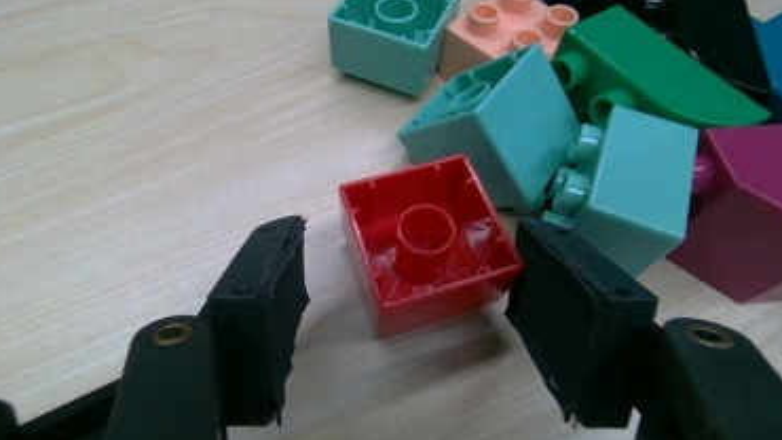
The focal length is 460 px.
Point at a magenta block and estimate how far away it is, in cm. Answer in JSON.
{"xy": [757, 221], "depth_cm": 9.7}
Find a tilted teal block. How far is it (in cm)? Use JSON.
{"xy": [497, 121], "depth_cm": 10.9}
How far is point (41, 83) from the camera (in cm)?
15.5
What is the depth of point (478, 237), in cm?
9.5
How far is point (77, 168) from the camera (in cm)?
13.7
